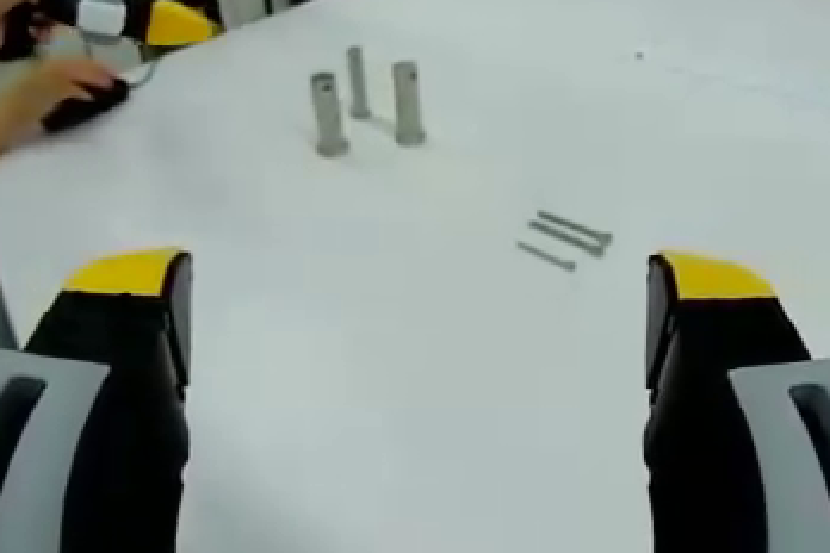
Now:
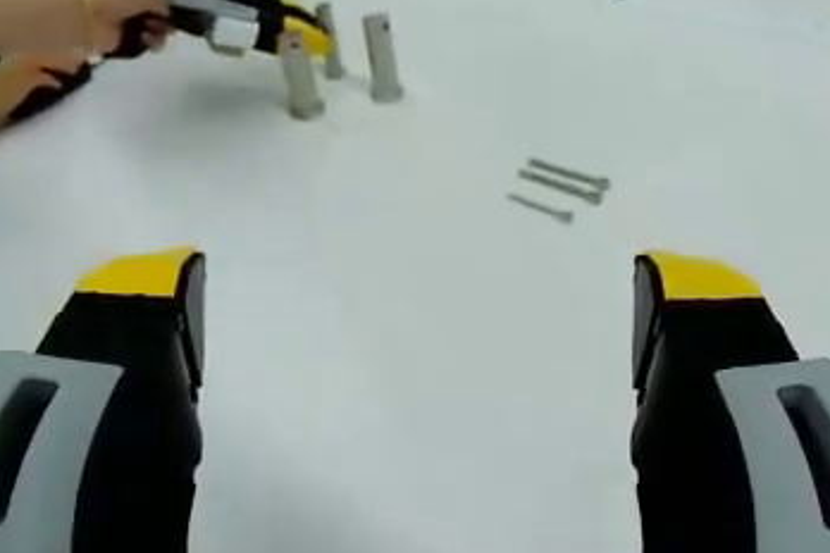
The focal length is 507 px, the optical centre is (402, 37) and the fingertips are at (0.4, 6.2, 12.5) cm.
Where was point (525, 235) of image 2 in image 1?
[532, 285]
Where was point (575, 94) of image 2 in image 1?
[588, 150]
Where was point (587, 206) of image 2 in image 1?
[590, 258]
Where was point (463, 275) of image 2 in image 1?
[472, 314]
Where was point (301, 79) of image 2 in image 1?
[329, 119]
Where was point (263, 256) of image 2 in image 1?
[276, 286]
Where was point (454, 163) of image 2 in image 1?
[469, 209]
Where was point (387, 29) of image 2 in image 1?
[415, 77]
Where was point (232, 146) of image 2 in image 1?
[260, 177]
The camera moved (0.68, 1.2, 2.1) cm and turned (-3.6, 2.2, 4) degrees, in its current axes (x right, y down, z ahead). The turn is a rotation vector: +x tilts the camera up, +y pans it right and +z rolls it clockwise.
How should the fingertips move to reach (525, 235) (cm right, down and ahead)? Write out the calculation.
Match in image 1: (532, 285)
Lens distortion: too large to triangulate
Depth by eye ≈ 23.9 cm
Right of the camera ≈ 6.2 cm
Down from the camera ≈ 10.1 cm
Offset = (right, down, depth) - fingertips = (6.2, 10.1, 23.9) - (0.4, 6.2, 12.5) = (5.8, 3.9, 11.4) cm
Between the fingers? no
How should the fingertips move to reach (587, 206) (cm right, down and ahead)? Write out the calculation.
Match in image 1: (590, 258)
Lens distortion: too large to triangulate
Depth by eye ≈ 25.0 cm
Right of the camera ≈ 10.0 cm
Down from the camera ≈ 9.1 cm
Offset = (right, down, depth) - fingertips = (10.0, 9.1, 25.0) - (0.4, 6.2, 12.5) = (9.6, 2.9, 12.5) cm
Between the fingers? no
